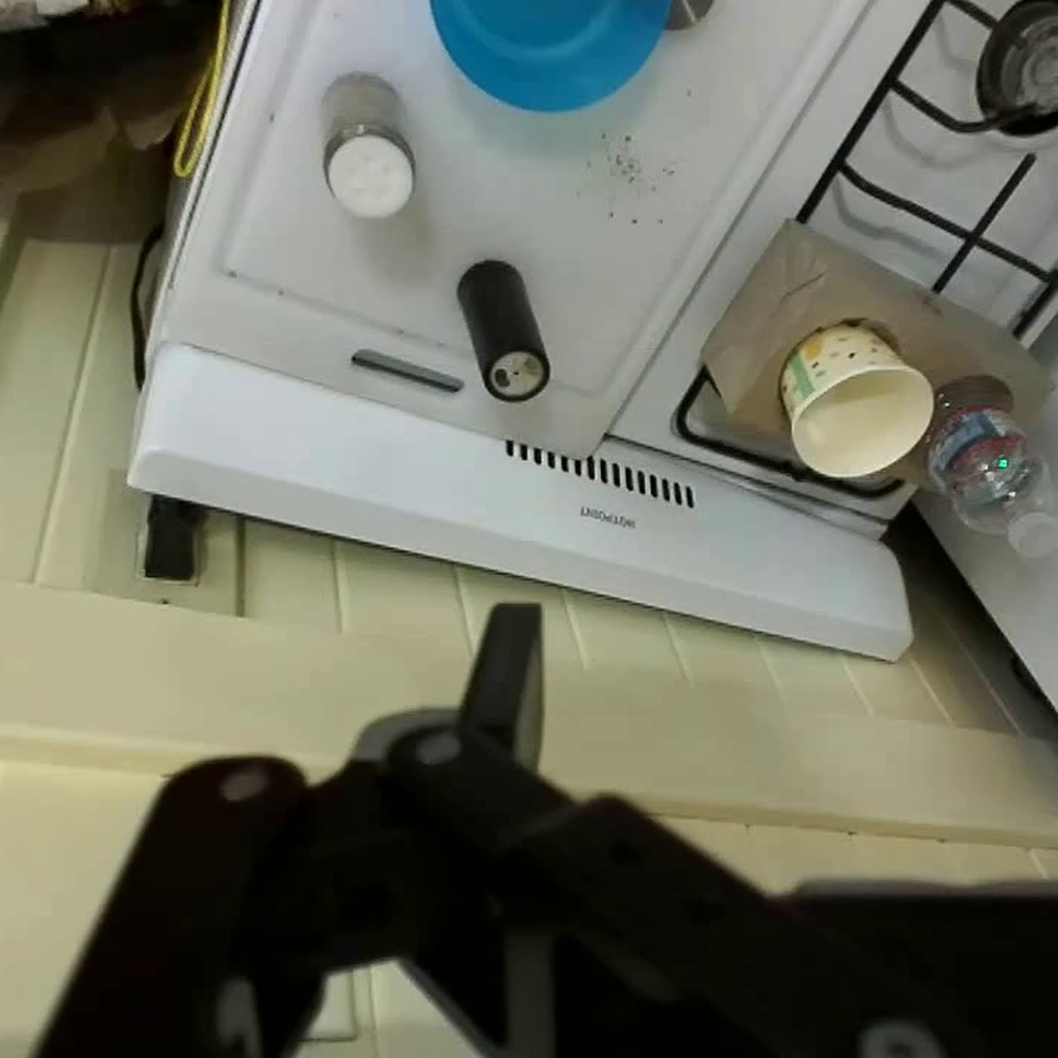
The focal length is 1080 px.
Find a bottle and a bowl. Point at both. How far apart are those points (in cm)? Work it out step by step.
Bottle: at (365, 149), depth ≈ 50.1 cm
Bowl: at (553, 46), depth ≈ 56.7 cm
Difference across the image ≈ 11.4 cm
Depth difference = 56.7 - 50.1 = 6.6 cm
Total distance = √(difference across the image² + depth difference²) = √(11.4² + 6.6²) = 13.2 cm
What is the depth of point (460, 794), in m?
0.108
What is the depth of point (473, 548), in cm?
71.0
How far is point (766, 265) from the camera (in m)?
0.704
